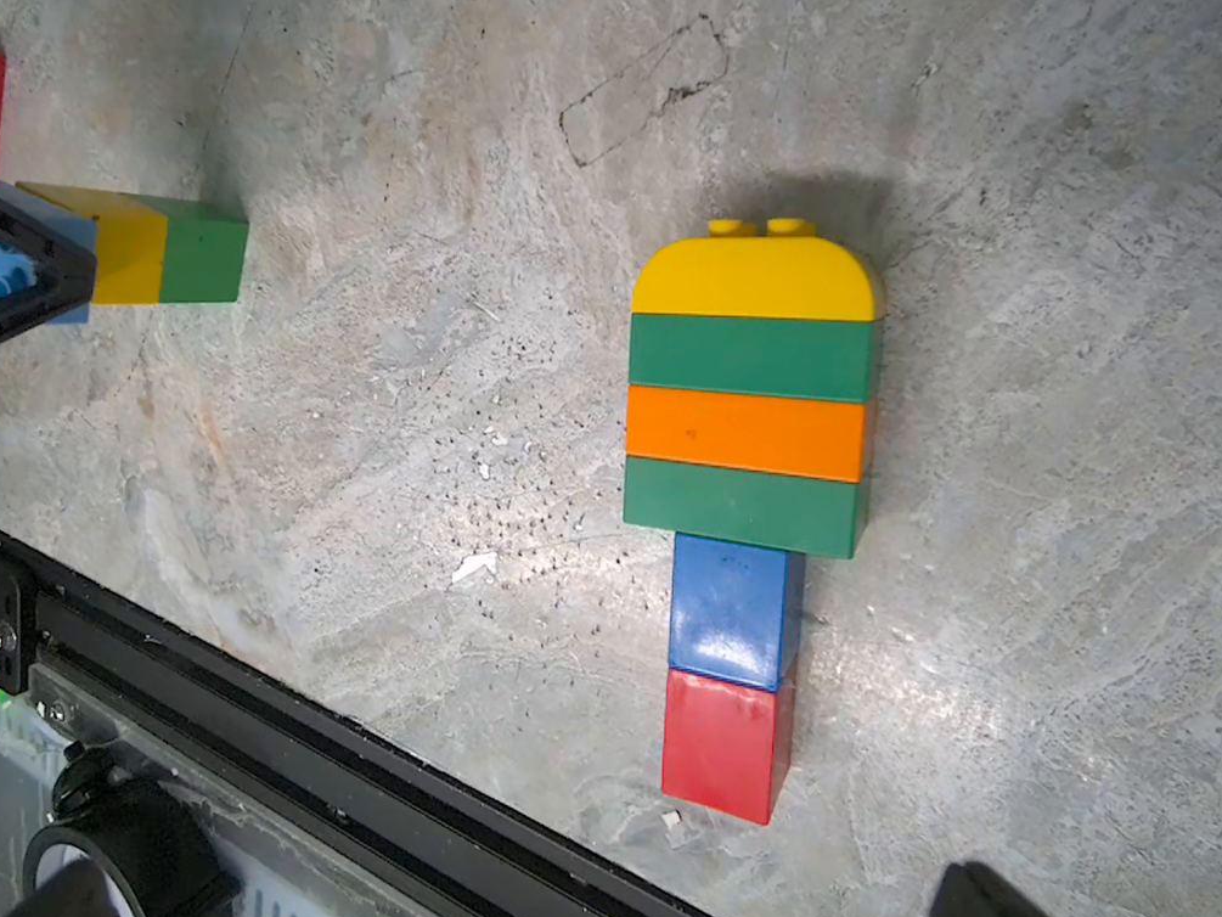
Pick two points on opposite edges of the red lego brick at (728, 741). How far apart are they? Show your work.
Physical size ≈ 3.5 cm
Edge pixels: (664, 737), (791, 745)
Apparent size = sqrt((791 - 664)^2 + (745 - 737)^2) = 127 px
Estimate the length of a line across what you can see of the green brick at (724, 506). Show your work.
Physical size ≈ 6.4 cm
Edge pixels: (624, 496), (862, 520)
Apparent size = sqrt((862 - 624)^2 + (520 - 496)^2) = 239 px
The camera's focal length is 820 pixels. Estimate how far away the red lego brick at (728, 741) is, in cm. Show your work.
Depth = focal length * physical size / apparent size = 820 * 3.5 / 127 = 22.6 cm
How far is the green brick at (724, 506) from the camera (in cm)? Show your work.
Depth = focal length * physical size / apparent size = 820 * 6.4 / 239 = 22.0 cm
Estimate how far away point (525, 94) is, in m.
0.271
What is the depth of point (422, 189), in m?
0.296
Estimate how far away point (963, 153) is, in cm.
21.5
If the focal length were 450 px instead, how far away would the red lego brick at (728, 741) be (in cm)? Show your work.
Depth = focal length * physical size / apparent size = 450 * 3.5 / 127 = 12.4 cm
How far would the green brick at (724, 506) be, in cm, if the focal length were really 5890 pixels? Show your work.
Depth = focal length * physical size / apparent size = 5890 * 6.4 / 239 = 157.7 cm
